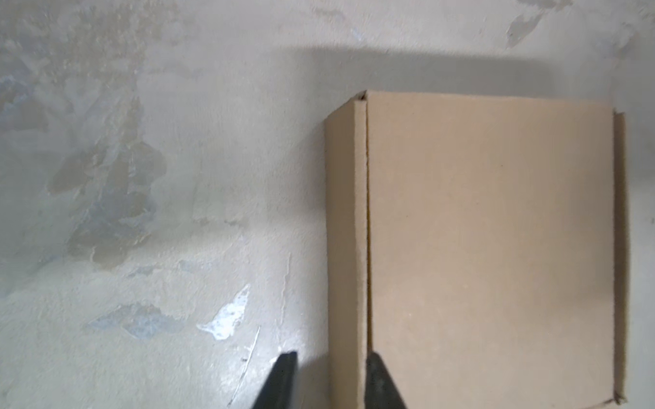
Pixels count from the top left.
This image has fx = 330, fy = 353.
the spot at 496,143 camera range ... 15.2 centimeters.
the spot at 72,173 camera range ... 14.9 centimeters.
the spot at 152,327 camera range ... 16.3 centimeters.
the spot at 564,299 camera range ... 16.9 centimeters.
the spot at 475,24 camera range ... 20.1 centimeters.
